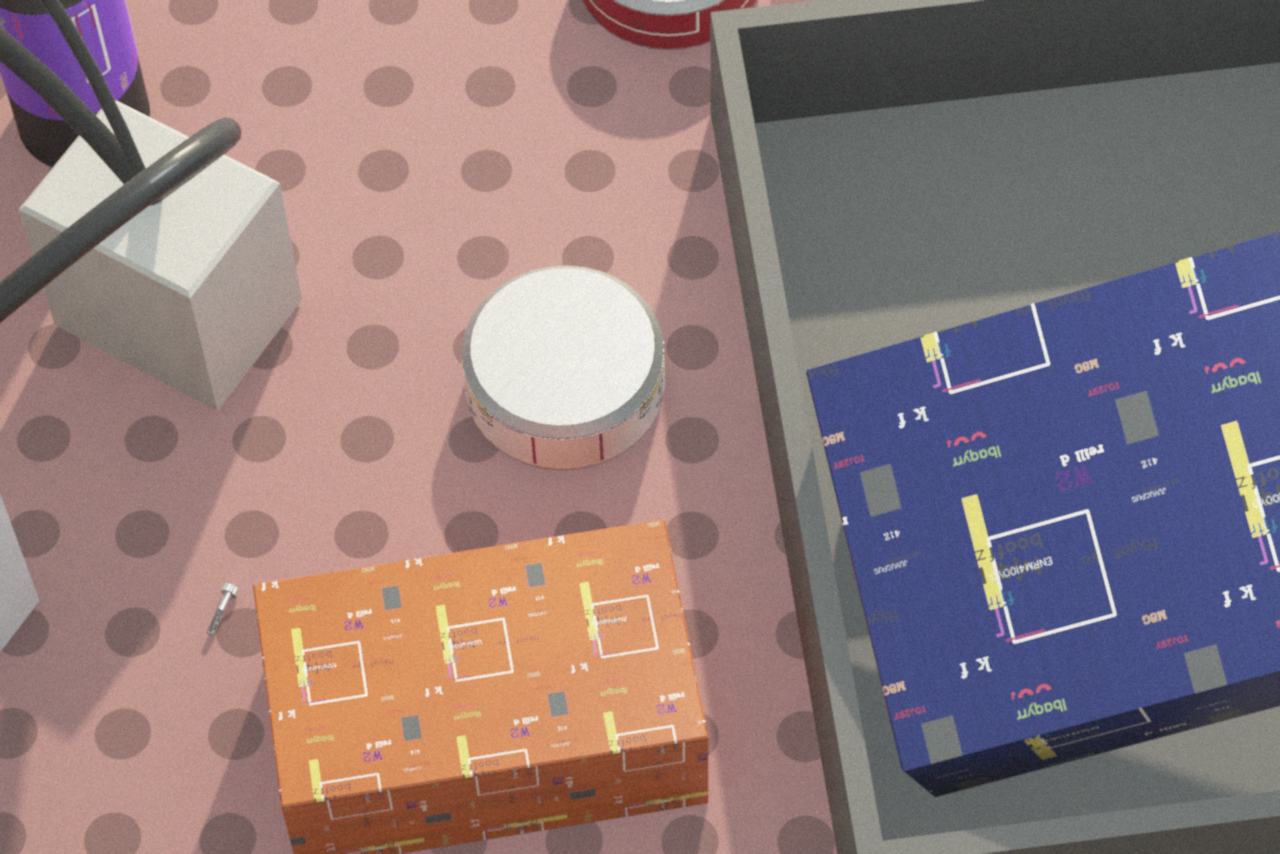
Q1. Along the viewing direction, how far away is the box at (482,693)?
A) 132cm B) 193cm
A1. A

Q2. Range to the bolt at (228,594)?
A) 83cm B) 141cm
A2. B

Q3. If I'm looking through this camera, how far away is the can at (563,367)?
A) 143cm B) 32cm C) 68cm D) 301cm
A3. A

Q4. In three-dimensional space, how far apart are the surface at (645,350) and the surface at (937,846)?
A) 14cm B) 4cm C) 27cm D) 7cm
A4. C

